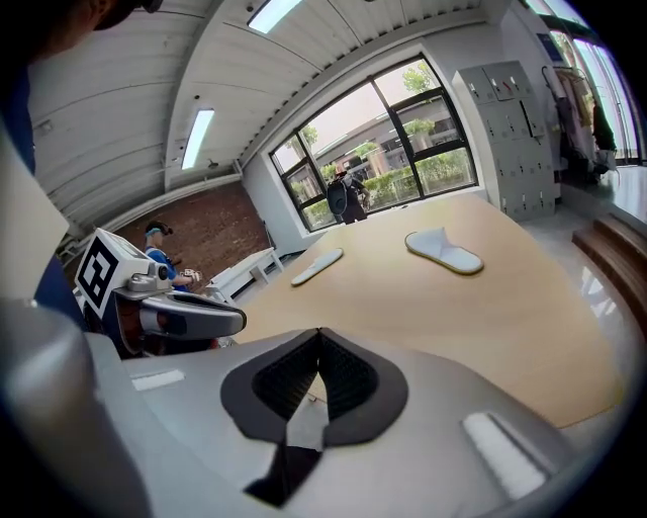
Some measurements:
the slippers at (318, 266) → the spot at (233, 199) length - 11.8 feet
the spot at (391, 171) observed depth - 7.0 feet
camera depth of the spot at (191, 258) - 7.9 feet
